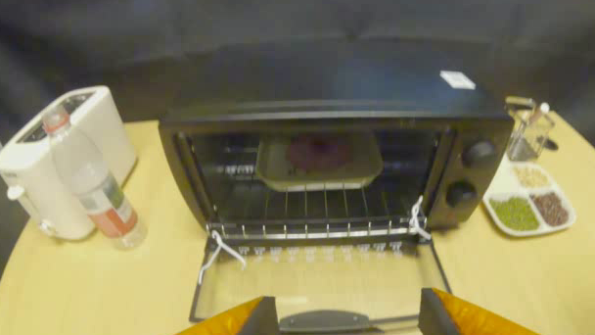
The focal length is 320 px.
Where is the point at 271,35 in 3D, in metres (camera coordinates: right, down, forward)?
(-0.055, -0.277, 0.537)

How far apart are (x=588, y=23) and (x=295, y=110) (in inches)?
30.41

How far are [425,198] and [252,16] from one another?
45.8cm

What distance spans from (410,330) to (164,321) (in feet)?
0.885

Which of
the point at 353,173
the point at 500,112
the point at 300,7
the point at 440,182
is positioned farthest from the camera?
the point at 300,7

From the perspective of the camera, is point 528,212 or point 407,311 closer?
point 407,311

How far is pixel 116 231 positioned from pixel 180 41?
1.343ft

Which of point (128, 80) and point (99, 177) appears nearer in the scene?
point (99, 177)

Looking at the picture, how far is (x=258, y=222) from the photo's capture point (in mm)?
372

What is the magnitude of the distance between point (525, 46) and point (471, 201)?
1.616 ft

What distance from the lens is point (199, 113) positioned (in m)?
0.282

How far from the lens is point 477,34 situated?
1.663 ft

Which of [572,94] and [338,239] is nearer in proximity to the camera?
[338,239]

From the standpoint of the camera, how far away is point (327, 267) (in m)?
0.347

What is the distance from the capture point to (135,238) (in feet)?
1.250

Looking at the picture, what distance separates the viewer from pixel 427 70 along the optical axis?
35.5 cm

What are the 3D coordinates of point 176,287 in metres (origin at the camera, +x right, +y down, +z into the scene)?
(-0.150, 0.163, 0.335)

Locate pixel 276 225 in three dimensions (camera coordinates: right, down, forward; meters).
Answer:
(-0.026, 0.078, 0.366)

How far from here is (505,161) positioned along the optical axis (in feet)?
1.476

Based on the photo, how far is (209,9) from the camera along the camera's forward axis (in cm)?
49.5

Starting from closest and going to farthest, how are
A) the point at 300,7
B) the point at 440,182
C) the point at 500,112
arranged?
the point at 500,112
the point at 440,182
the point at 300,7

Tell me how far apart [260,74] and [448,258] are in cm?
34.3

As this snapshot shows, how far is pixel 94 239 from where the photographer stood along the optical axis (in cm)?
40.2
